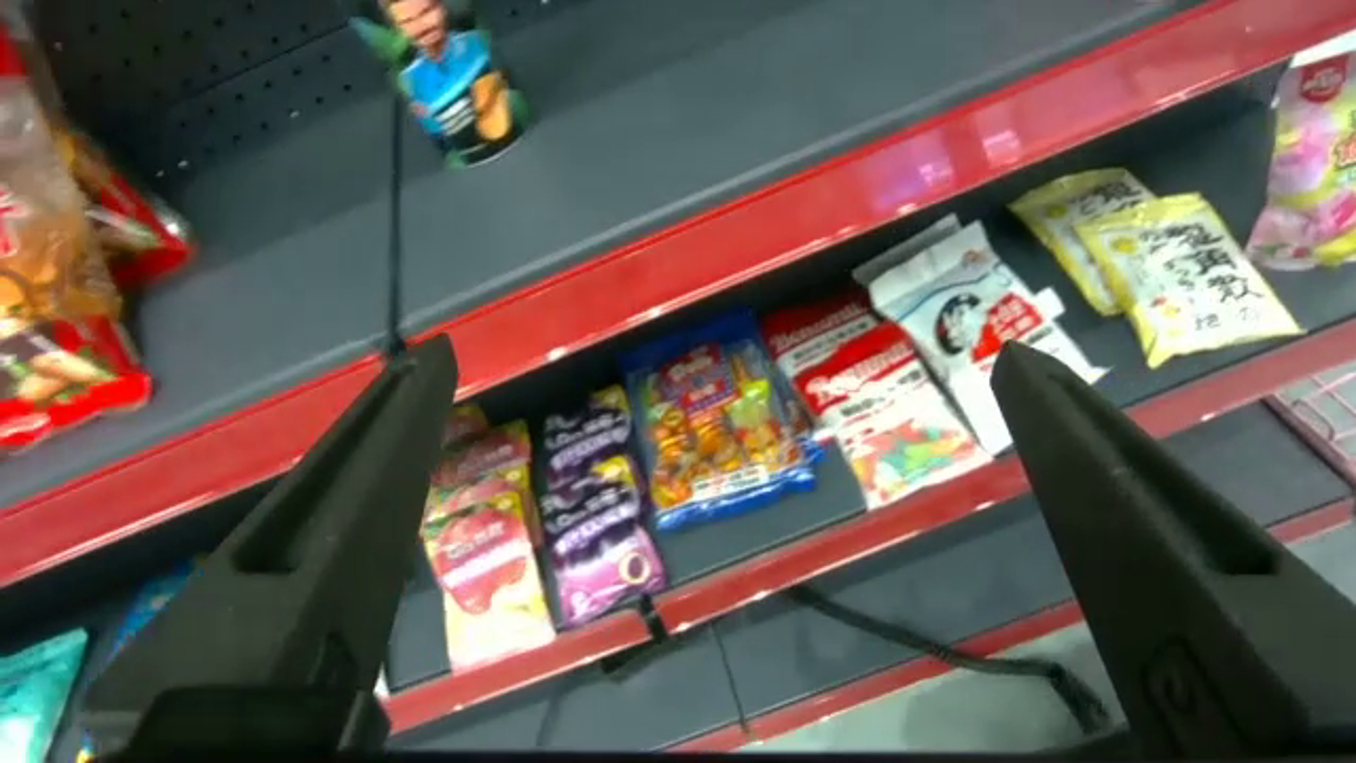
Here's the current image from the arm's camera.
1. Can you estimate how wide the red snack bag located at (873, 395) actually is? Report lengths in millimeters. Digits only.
108
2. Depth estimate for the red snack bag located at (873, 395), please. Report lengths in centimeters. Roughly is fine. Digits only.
70
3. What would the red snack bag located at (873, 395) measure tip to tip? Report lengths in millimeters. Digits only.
166
